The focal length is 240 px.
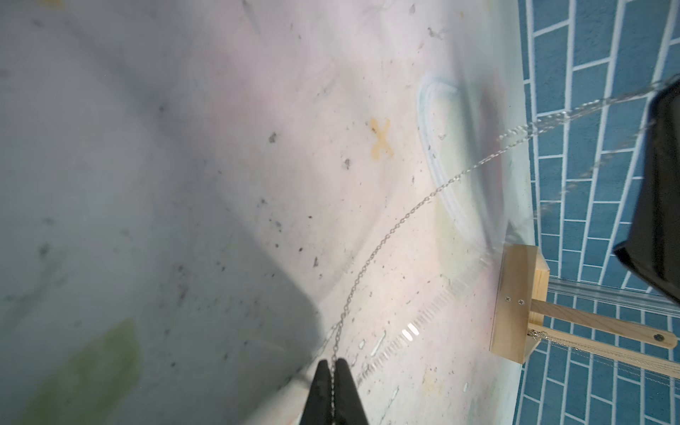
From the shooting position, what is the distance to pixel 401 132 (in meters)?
0.134

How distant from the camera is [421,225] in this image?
161 millimetres

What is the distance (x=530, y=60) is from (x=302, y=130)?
0.427 metres

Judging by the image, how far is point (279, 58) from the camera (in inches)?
3.11

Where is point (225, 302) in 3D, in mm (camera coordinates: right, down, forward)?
(-33, 22, 73)

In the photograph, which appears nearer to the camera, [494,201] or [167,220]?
[167,220]

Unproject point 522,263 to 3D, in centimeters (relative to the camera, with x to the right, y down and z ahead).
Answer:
(26.5, 4.6, 33.2)

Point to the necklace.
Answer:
[360,274]

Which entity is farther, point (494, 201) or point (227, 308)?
point (494, 201)

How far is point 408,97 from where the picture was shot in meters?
0.136

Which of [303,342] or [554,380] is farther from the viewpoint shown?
[554,380]

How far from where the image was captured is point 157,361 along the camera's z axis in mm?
62

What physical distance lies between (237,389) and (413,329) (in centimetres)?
12.4

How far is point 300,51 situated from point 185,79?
4.2cm

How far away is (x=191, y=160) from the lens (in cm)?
6.4

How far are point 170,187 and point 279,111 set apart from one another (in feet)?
0.134

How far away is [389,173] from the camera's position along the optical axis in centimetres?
12.9

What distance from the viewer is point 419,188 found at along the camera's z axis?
15.4cm
